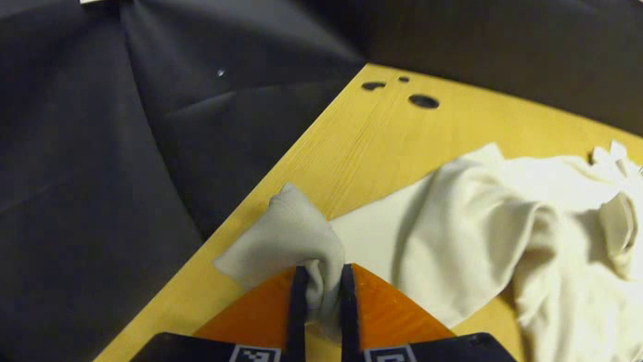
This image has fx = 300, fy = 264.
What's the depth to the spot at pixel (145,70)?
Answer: 18.0 in
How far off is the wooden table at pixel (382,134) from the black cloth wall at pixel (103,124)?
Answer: 19.1 in
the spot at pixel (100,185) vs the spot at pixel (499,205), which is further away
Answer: The spot at pixel (100,185)
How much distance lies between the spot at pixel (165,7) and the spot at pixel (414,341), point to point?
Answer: 24.3 in
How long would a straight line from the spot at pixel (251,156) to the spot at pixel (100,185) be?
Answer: 13.7 in
